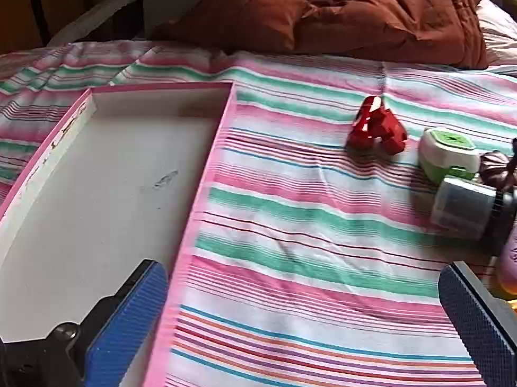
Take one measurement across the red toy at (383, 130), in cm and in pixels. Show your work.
True span: about 5.3 cm
Edge pixels: (355, 119), (406, 139)
Span in pixels = sqrt((406 - 355)^2 + (139 - 119)^2) = 55 px
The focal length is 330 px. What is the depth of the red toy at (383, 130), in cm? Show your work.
Depth = focal length * true span / span in pixels = 330 * 5.3 / 55 = 31.8 cm
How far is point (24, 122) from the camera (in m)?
0.333
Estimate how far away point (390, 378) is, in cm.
16.1
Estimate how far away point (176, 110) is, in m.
0.327
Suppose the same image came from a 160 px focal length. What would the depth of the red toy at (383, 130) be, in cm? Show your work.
Depth = focal length * true span / span in pixels = 160 * 5.3 / 55 = 15.4 cm
